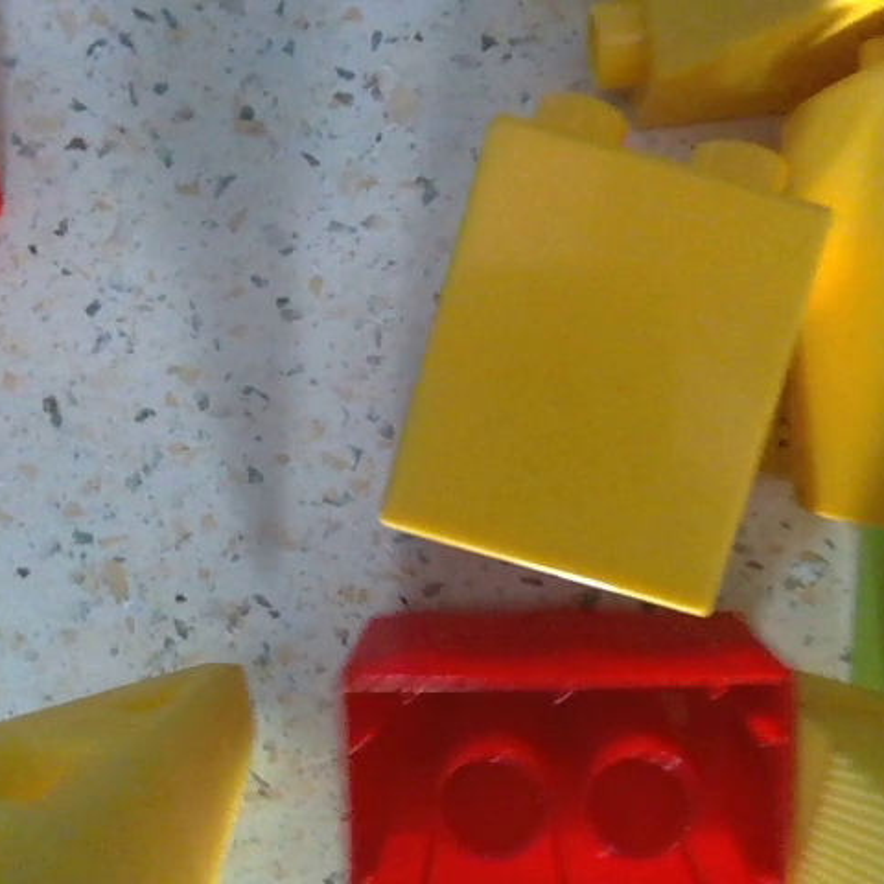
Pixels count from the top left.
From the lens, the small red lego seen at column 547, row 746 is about 0.077 m away.
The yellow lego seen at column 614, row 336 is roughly 0.031 m across.
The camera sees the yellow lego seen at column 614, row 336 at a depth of 0.063 m.
